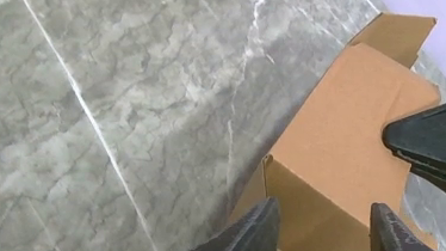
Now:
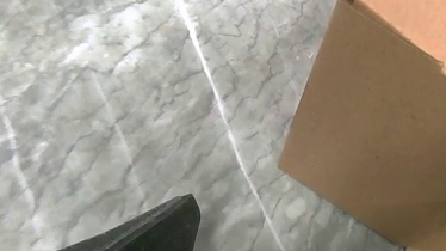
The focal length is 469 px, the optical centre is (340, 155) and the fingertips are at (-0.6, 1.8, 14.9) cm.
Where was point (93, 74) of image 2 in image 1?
[29, 201]
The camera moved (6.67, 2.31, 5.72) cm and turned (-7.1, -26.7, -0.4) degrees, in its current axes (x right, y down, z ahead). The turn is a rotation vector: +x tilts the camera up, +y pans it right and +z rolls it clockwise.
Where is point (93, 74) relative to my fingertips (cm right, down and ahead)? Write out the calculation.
Same point in image 1: (29, 201)
Lens distortion: small
Corrected for the turn = (29, 201) rotated by (7.1, 26.7, 0.4) degrees = (284, 138)
Shift in x = 284 − 93 = 191 px
Pixels from centre = 284 − 340 = -56 px
Depth = (focal length × move right − pixels from centre × move ahead) / shift = (469 × 6.67 − (-56) × 5.72) / 191 = (3128.23 − (-320.32)) / 191 = 3448.55 / 191 = 18.1 cm
Right of the camera = (x − centre x) × depth / focal length = (93 − 340) × 18.1 / 469 = -9.5 cm
Down from the camera = (y − centre y) × depth / focal length = (74 − 155) × 18.1 / 469 = -3.1 cm
Offset = (right, down, depth) − fingertips = (-9.5, -3.1, 18.1) − (-0.6, 1.8, 14.9) = (-8.9, -4.9, 3.2) cm
Would closing now pinch that exact spot? no
